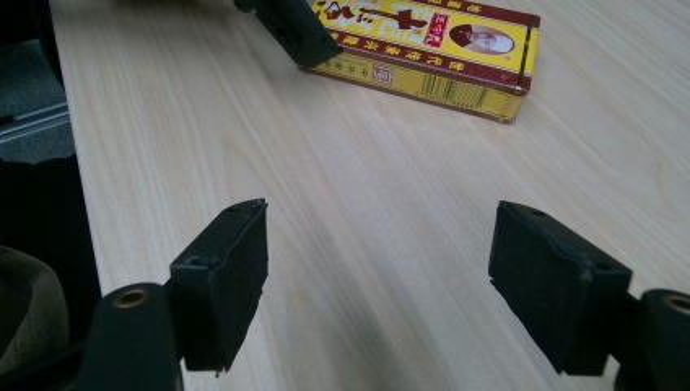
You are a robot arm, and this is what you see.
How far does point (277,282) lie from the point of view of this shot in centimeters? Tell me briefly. 14.5 centimeters from the camera.
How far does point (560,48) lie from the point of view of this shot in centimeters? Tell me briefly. 21.1 centimeters from the camera.
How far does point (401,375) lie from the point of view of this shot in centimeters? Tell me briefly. 12.8 centimeters from the camera.
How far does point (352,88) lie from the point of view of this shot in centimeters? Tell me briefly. 19.7 centimeters from the camera.
